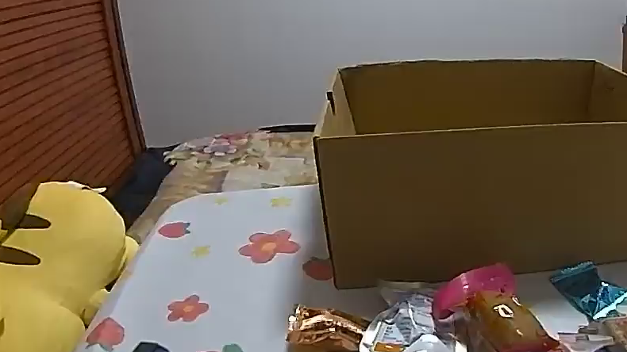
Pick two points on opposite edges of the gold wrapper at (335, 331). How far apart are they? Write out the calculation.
Physical span ≈ 4.8 cm
Endpoints: (288, 323), (361, 336)
Span in the image = √((361 - 288)² + (336 - 323)²) = 74 px
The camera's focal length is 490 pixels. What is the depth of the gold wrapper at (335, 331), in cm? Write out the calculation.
Distance = focal length · physical span / span in the image = 490 · 4.8 / 74 = 31.8 cm
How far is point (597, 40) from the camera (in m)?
2.182
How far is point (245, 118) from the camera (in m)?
2.250
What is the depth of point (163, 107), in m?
2.182
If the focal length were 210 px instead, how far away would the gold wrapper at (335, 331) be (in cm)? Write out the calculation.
Distance = focal length · physical span / span in the image = 210 · 4.8 / 74 = 13.6 cm
